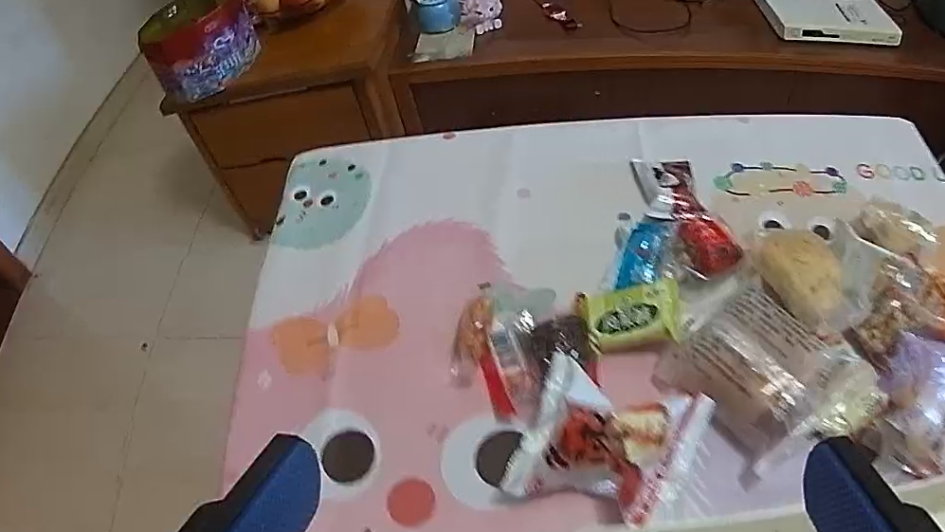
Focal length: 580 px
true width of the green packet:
42 mm
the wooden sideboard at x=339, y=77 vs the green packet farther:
the wooden sideboard
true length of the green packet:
65 mm
